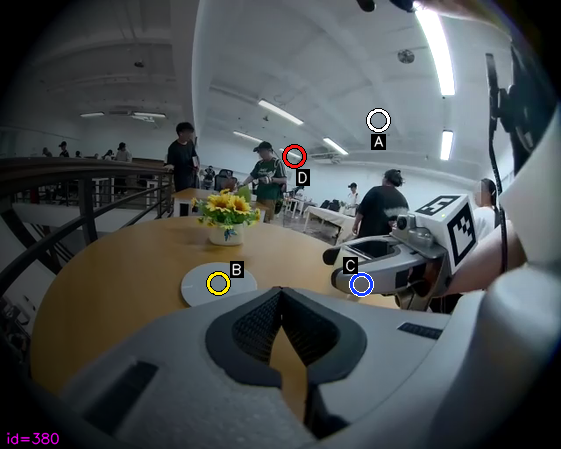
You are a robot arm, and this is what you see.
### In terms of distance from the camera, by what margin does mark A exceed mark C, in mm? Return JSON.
{"result_mm": 2547}

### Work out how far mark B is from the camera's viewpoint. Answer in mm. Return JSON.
{"result_mm": 256}

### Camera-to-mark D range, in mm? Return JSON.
{"result_mm": 6283}

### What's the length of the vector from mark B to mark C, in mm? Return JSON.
{"result_mm": 267}

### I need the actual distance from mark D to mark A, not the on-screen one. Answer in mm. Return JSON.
{"result_mm": 4223}

